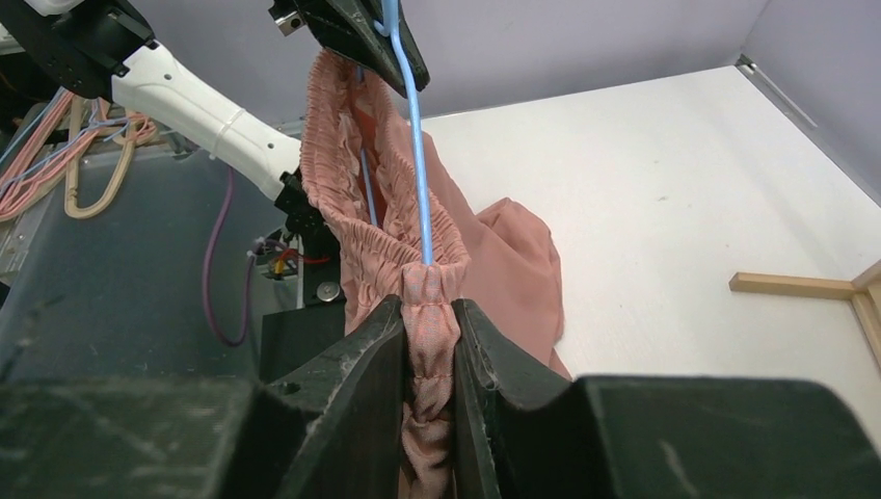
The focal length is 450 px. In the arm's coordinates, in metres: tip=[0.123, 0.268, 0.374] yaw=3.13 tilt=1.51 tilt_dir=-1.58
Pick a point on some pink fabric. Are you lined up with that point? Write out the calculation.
Pink fabric: pixel (512, 269)
Where the gripper would land if lowered vertically: (465, 487)
Error right in the picture ≈ 0.066 m
Error up in the picture ≈ 0.230 m
Picture right, in the arm's axes = (cos(yaw), sin(yaw)) = (cos(3.13), sin(3.13)) = (-1.000, 0.012)
Picture up, in the arm's axes = (-sin(yaw), cos(yaw)) = (-0.012, -1.000)
Move = error right · picture right + error up · picture up = 0.066 · (-1.000, 0.012) + 0.230 · (-0.012, -1.000) = (-0.069, -0.229) m
Target = tip + move = (0.123, 0.268) + (-0.069, -0.229) = (0.054, 0.039) m
Distance to move = √((-0.069)² + (-0.229)²) = 0.239 m
Lined up (within 0.02 m)? 0.239 ≥ 0.02, so no
